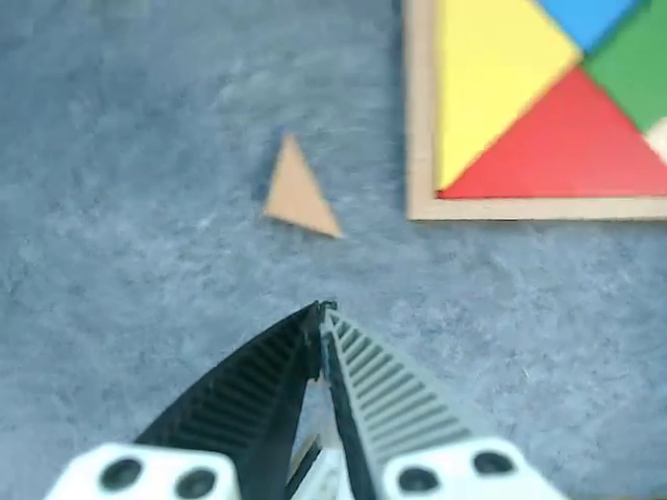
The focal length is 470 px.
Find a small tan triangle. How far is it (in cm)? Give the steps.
Pixel: (299, 196)
Edges: (264, 210), (317, 184)
Size in the image = √((317 - 264)² + (210 - 184)²) = 59 px
Physical size ≈ 2.6 cm
Distance from the camera = focal length × physical size / size in the image = 470 × 2.6 / 59 = 20.7 cm
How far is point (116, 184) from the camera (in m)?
0.204
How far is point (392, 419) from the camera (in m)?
0.087
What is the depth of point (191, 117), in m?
0.193
